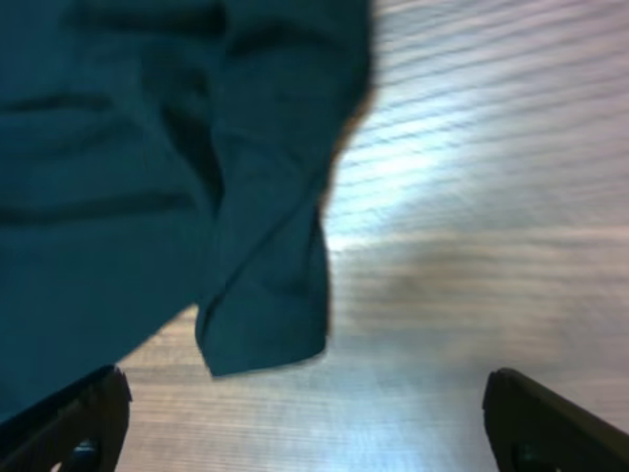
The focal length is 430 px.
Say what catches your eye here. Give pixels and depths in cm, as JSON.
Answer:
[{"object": "black sleeve", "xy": [270, 262], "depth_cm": 25.0}]

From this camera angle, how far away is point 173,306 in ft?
0.888

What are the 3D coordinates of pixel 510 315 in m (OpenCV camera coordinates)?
(0.105, 0.042, 0.229)

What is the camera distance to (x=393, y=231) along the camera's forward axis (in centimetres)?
23.9

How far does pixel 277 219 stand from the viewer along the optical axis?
0.807 ft

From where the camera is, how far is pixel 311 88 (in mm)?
239

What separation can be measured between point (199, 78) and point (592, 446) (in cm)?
25.7

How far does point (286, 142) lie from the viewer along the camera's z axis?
24.4 cm

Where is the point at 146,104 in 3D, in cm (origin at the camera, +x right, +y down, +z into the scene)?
(-10.6, -8.3, 26.5)

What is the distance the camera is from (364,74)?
23.4 centimetres

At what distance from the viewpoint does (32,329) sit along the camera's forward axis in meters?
0.296

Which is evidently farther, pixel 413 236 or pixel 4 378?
pixel 4 378

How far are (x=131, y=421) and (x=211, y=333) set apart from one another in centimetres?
9.1

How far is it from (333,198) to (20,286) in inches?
9.18

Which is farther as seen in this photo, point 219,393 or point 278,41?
point 219,393

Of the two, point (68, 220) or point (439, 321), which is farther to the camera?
point (68, 220)

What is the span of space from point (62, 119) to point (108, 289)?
11.8cm

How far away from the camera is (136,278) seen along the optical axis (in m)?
0.275
